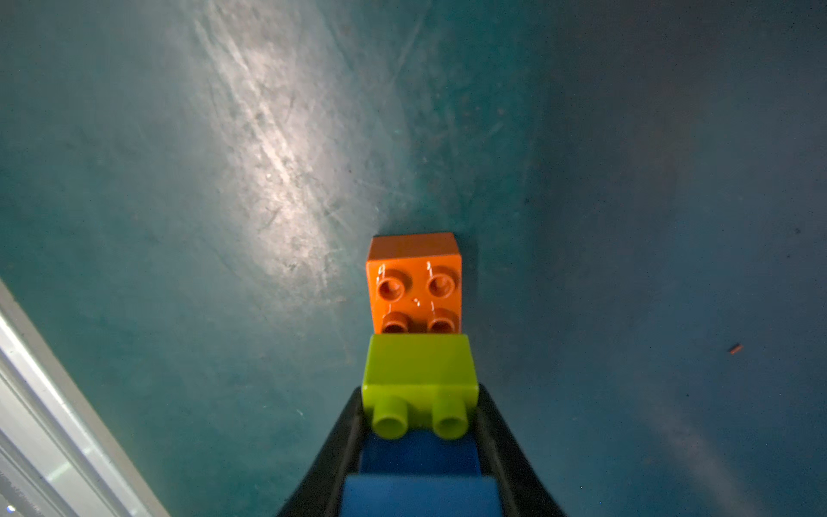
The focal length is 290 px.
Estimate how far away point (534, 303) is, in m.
0.13
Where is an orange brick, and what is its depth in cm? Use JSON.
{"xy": [415, 264], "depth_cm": 9.6}
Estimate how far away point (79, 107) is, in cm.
9.3
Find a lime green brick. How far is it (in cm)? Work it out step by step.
Position in the image: (420, 388)
Opposite edges: (362, 386), (478, 386)
Size in the image = 478 - 362 = 116 px
Real size ≈ 3.2 cm
Depth = focal length * real size / size in the image = 290 * 3.2 / 116 = 8.0 cm
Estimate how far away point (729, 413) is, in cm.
15.7
